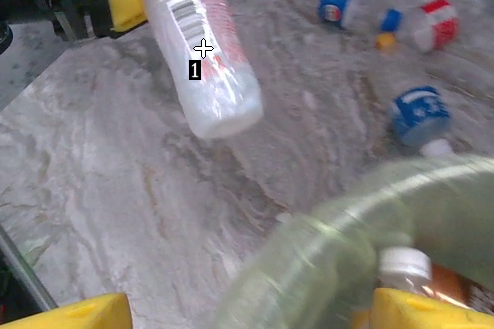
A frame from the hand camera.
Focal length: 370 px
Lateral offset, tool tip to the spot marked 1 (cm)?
2.9 cm to the left.

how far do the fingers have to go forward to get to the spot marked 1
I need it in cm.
Approximately 18.3 cm.

